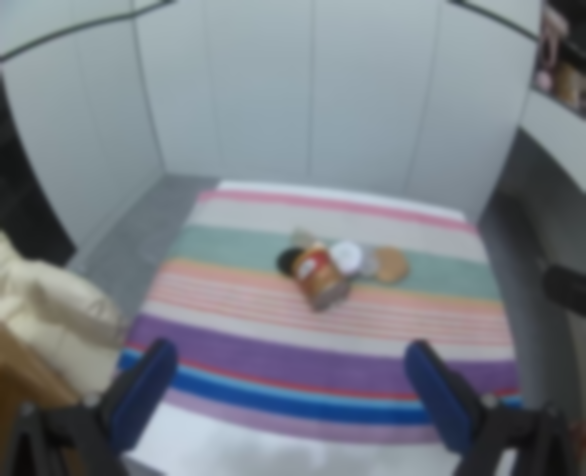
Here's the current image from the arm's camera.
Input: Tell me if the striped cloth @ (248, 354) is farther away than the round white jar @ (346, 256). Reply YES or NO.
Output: NO
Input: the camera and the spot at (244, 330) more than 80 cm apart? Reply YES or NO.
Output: NO
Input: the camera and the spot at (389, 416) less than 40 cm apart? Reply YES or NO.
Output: YES
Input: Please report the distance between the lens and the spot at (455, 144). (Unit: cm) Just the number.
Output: 96.7
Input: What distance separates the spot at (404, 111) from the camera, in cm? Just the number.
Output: 95.9
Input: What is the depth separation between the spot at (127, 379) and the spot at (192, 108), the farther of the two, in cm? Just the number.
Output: 112.6
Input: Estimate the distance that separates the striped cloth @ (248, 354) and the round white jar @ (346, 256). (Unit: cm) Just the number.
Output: 19.2
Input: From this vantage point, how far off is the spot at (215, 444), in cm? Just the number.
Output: 22.0
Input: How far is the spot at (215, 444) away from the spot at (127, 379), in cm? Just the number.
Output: 23.4
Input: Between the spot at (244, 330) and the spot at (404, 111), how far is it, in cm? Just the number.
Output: 104.0
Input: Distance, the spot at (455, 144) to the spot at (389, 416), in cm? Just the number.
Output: 111.8
